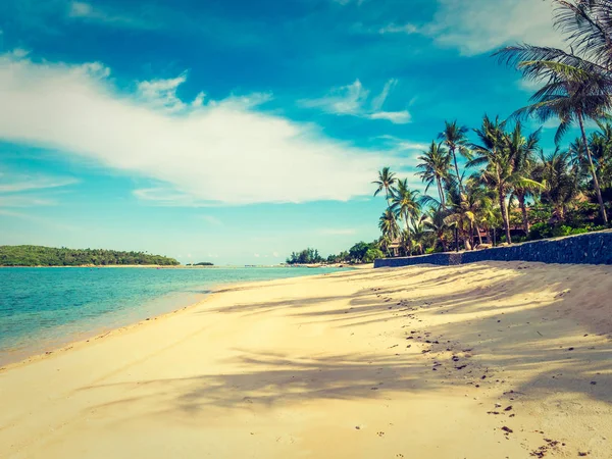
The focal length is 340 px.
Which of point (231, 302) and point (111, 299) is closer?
point (231, 302)

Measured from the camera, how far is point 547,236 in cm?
2634

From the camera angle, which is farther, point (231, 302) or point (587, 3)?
point (231, 302)

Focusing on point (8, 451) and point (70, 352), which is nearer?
point (8, 451)

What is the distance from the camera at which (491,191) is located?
34062 millimetres

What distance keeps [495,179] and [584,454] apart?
30675 mm

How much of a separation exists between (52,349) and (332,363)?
30.3 feet

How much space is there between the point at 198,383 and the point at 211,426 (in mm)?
1922

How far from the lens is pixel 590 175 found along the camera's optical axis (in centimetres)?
3706

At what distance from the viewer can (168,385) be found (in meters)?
6.05

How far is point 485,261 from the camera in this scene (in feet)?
68.4

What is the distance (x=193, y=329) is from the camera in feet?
38.8

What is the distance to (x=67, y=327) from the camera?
1445 centimetres

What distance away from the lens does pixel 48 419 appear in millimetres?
5105

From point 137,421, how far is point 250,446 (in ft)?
6.33

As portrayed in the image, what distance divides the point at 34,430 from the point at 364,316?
340 inches

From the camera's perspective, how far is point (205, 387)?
577cm

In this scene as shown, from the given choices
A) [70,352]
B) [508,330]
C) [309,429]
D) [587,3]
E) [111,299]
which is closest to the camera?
[309,429]

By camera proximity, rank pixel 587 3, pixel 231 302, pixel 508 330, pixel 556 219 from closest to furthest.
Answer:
pixel 508 330 < pixel 587 3 < pixel 231 302 < pixel 556 219

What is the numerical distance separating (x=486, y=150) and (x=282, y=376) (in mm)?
31932

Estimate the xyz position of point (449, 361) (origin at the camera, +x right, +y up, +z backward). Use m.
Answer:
(2.35, -2.17, -5.62)

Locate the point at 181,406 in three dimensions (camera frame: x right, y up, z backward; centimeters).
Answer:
(-183, -259, -502)

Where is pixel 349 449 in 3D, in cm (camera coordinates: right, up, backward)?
(43, -219, -342)
